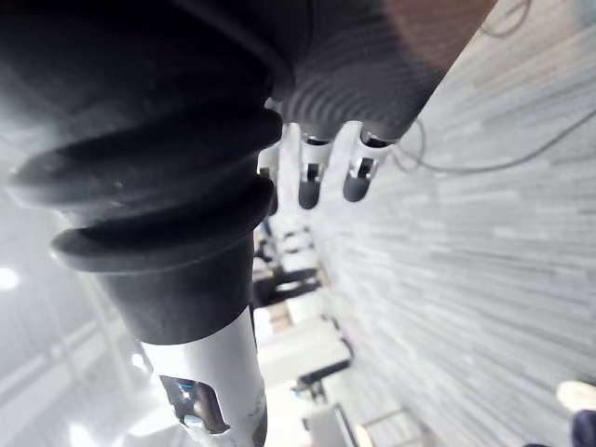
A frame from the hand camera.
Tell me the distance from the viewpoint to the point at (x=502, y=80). 74.4 cm.
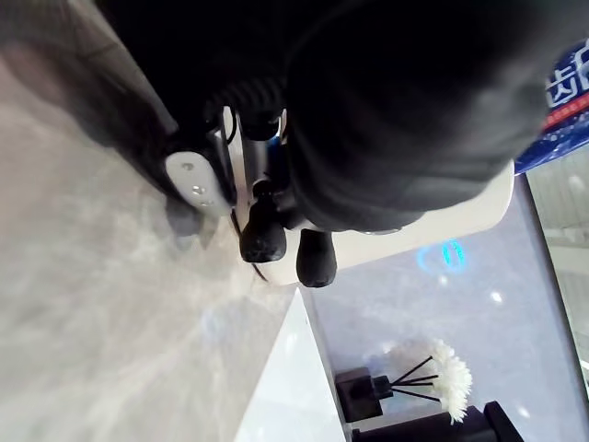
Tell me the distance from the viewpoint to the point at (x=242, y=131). 10.9 cm.
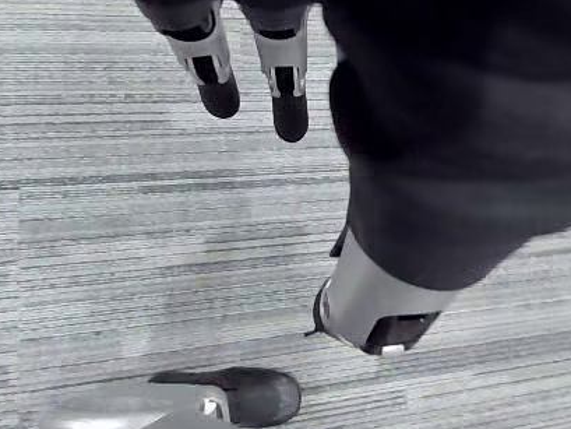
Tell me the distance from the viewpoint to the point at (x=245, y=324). 53.5 cm.
